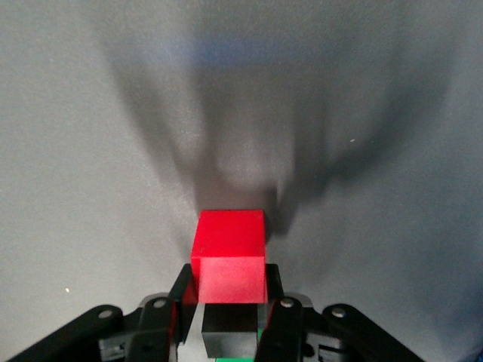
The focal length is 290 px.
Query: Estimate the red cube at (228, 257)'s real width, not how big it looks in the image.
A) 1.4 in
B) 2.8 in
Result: A)
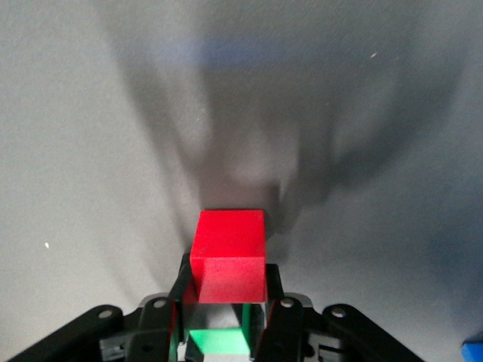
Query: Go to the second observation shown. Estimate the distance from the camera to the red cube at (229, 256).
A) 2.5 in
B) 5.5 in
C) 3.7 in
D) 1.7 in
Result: B)
